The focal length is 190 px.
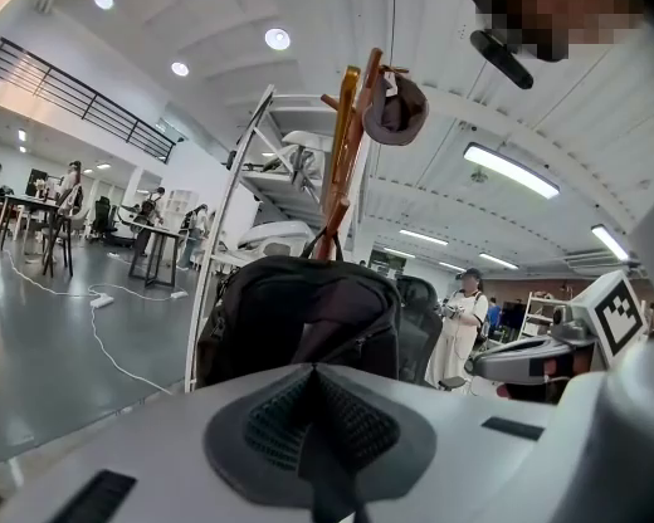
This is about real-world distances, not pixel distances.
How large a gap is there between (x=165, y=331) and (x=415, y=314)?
1.83m

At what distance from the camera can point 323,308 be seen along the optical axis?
255mm

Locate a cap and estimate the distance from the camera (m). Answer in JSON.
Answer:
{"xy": [395, 104], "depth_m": 0.383}

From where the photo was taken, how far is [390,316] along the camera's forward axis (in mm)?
246

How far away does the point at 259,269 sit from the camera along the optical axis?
243mm

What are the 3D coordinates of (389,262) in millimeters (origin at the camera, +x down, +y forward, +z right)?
(8, 4821, 1612)

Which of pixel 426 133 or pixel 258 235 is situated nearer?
pixel 258 235

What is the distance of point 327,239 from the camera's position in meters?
0.33

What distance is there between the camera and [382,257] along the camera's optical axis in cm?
483.0

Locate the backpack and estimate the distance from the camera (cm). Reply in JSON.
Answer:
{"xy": [307, 319], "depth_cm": 25.3}

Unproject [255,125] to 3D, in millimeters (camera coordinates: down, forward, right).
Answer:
(-728, 840, -357)

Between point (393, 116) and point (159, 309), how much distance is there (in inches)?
88.81

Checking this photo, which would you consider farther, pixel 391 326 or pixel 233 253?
pixel 233 253

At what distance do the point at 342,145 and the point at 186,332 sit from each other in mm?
1758

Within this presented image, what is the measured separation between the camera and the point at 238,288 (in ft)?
0.72

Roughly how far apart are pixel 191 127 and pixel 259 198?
6888 mm

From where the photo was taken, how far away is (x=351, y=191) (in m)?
0.72

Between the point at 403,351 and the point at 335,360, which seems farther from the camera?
the point at 403,351

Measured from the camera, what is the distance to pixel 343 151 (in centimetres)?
35.6
